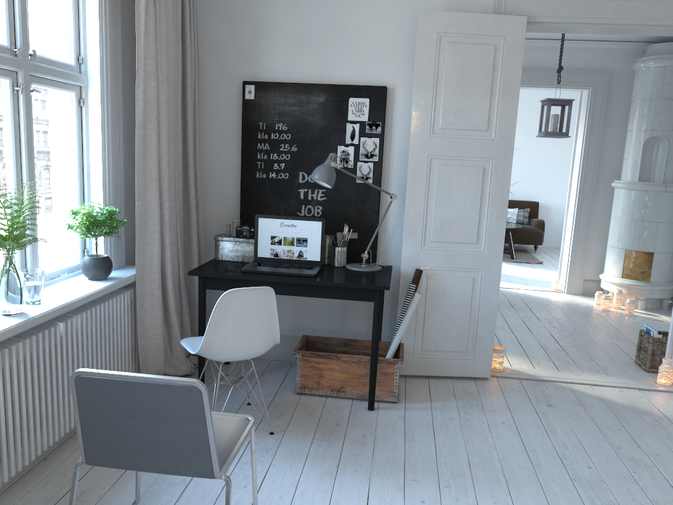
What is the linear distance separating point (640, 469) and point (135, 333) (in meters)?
2.81

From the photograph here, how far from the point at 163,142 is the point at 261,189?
2.70ft

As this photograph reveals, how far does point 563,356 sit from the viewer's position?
458 cm

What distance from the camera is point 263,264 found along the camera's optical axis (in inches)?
141

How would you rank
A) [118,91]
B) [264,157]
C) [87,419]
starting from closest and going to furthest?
[87,419], [118,91], [264,157]

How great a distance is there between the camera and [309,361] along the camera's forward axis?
354 cm

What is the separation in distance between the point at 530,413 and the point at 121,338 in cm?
242

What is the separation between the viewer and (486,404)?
3576 mm

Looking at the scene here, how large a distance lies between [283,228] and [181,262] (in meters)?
0.67

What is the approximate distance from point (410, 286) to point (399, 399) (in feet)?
2.31

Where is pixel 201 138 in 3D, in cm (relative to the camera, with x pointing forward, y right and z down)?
(399, -92, -85)

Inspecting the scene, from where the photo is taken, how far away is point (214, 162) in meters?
4.01

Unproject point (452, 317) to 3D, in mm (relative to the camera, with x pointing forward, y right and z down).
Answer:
(3882, 773, 360)

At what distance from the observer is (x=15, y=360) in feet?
7.64

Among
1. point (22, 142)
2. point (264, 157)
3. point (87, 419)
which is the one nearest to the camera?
point (87, 419)

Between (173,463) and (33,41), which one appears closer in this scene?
(173,463)

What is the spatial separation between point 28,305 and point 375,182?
219 cm

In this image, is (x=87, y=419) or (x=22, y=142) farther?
(x=22, y=142)

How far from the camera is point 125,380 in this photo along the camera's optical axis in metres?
1.71

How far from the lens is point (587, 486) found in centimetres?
272

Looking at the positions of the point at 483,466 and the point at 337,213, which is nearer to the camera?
the point at 483,466

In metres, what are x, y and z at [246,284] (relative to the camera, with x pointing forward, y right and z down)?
(3.38, -0.52, 0.12)

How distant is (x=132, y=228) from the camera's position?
3.58 metres
